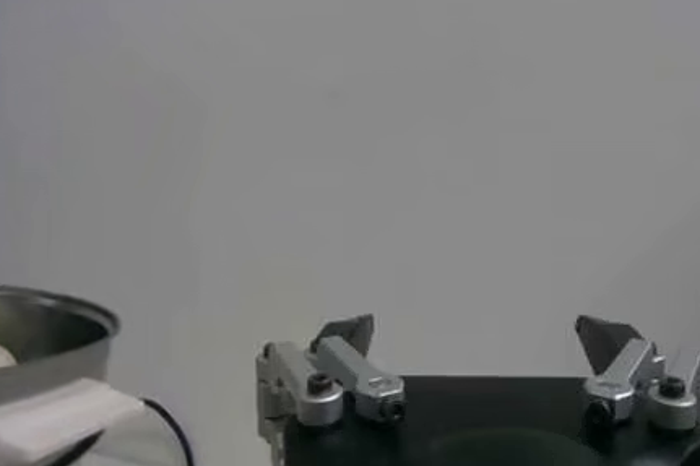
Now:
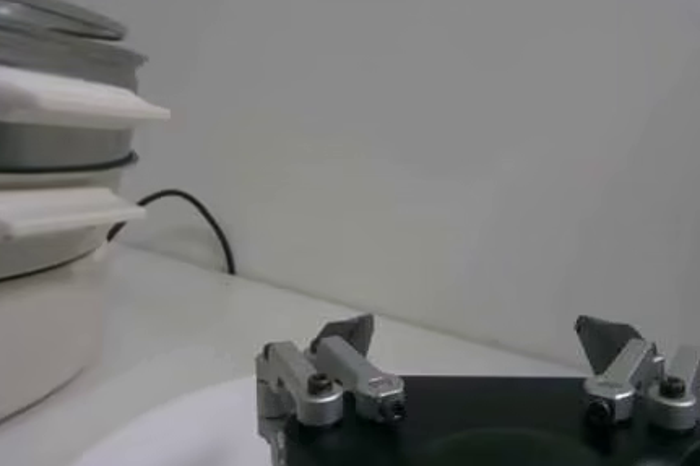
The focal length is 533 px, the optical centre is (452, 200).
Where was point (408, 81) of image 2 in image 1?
[365, 282]
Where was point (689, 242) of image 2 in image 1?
hidden
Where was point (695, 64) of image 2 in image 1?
[621, 266]
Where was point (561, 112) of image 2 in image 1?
[506, 310]
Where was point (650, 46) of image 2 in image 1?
[580, 251]
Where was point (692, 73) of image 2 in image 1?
[619, 275]
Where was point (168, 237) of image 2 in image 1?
[126, 439]
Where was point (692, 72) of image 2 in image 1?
[619, 273]
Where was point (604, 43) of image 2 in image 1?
[541, 248]
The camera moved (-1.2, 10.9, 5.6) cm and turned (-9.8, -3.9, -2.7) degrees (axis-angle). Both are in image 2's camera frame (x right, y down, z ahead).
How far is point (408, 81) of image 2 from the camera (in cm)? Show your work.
Same point in image 1: (365, 282)
Lens distortion: small
Corrected for the turn = (365, 282) rotated by (9.8, 3.9, 2.7) degrees = (401, 187)
Shift in y = 187 − 81 = 106 px
Pixels from centre = 187 − 200 = -13 px
Depth = (focal length × move down − pixels from centre × move ahead) ÷ shift = (533 × 10.9 − (-13) × 5.6) ÷ 106 = (5809.7 − (-72.8)) ÷ 106 = 5882.5 ÷ 106 = 55.5 cm
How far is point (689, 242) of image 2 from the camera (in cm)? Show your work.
Same point in image 1: hidden, so can't triangulate
Estimated depth ≈ 50.2 cm
